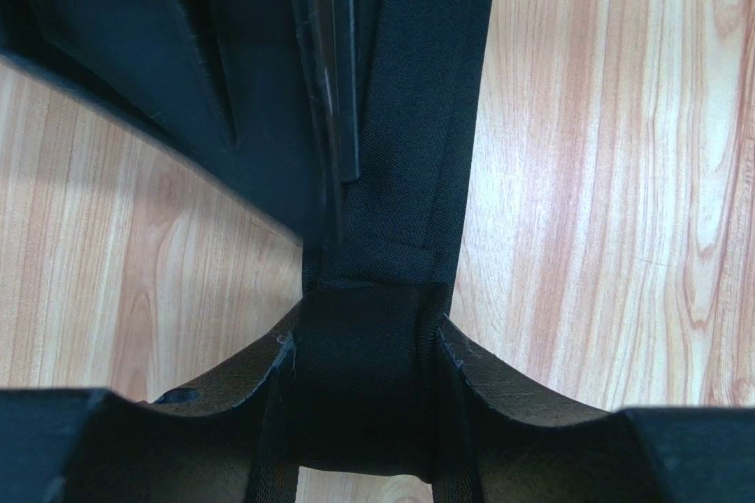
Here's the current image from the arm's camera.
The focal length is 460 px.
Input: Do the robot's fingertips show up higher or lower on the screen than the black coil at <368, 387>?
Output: The robot's fingertips are higher in the shot.
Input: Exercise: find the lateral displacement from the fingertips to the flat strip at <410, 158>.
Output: Just about 1.4 cm to the right.
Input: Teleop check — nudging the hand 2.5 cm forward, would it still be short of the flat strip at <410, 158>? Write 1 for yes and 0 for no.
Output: 1
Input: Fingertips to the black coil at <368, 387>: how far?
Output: Around 4.1 cm to the black coil at <368, 387>.
